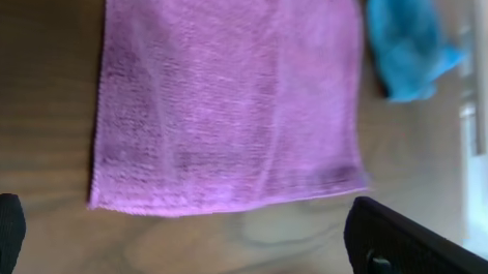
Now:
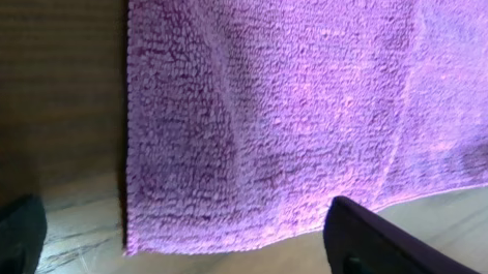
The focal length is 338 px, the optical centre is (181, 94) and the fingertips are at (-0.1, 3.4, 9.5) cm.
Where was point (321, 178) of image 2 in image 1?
[219, 172]
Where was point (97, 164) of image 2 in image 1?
[75, 145]
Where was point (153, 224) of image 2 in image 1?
[110, 181]
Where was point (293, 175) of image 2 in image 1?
[200, 166]
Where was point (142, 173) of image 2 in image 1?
[105, 149]
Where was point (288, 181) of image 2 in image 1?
[197, 169]
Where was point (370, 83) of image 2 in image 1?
[252, 115]
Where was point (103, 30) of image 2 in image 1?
[87, 60]
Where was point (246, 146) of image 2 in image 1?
[169, 142]
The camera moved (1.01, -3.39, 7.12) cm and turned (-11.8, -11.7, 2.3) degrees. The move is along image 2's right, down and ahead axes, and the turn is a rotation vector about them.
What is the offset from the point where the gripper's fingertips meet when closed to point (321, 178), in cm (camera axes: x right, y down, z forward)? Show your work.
In image 1: (219, 172)
Lens distortion: small
Corrected for the turn = (219, 172) rotated by (11.8, 11.7, -2.3) degrees = (292, 100)
Disparity in y = 100 − 178 = -78 px
Pixels from centre = 100 − 94 = 6 px
Depth = (focal length × move down − pixels from centre × move ahead) / disparity = (338 × (-3.39) − 6 × 7.12) / (-78) = (-1145.82 − 42.72) / (-78) = -1188.54 / (-78) = 15.2 cm
Right of the camera = (x − centre x) × depth / focal length = (321 − 181) × 15.2 / 338 = 6.3 cm
Down from the camera = (y − centre y) × depth / focal length = (178 − 94) × 15.2 / 338 = 3.8 cm
Offset = (right, down, depth) − fingertips = (6.3, 3.8, 15.2) − (-0.1, 3.4, 9.5) = (6.4, 0.4, 5.7) cm
Between the fingers? no
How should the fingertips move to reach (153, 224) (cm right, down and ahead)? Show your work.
In image 1: (110, 181)
Lens distortion: small
Corrected for the turn = (110, 181) rotated by (11.8, 11.7, -2.3) degrees = (183, 110)
Disparity in y = 110 − 224 = -114 px
Pixels from centre = 110 − 94 = 16 px
Depth = (focal length × move down − pixels from centre × move ahead) / disparity = (338 × (-3.39) − 16 × 7.12) / (-114) = (-1145.82 − 113.92) / (-114) = -1259.74 / (-114) = 11.1 cm
Right of the camera = (x − centre x) × depth / focal length = (153 − 181) × 11.1 / 338 = -0.9 cm
Down from the camera = (y − centre y) × depth / focal length = (224 − 94) × 11.1 / 338 = 4.3 cm
Offset = (right, down, depth) − fingertips = (-0.9, 4.3, 11.1) − (-0.1, 3.4, 9.5) = (-0.8, 0.9, 1.6) cm
Between the fingers? maybe
